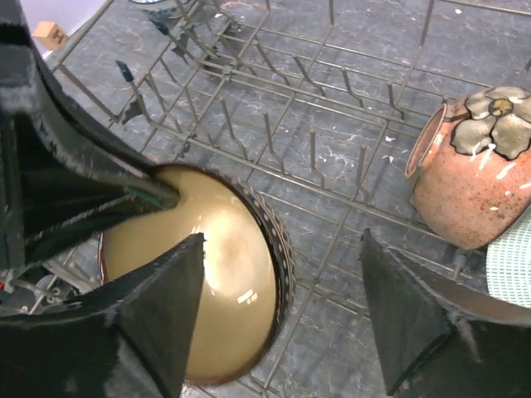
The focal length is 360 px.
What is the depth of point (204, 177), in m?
0.18
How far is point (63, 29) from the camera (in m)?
0.60
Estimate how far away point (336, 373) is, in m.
0.33
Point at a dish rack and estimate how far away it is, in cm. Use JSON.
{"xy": [294, 99], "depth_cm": 44.0}
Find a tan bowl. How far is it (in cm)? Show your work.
Pixel: (489, 140)
Opposite edges: (436, 233), (522, 88)
Size in the image = sqrt((522 - 436)^2 + (233 - 88)^2) = 169 px
Actual size ≈ 11.5 cm
Depth = focal length * actual size / size in the image = 360 * 11.5 / 169 = 24.5 cm
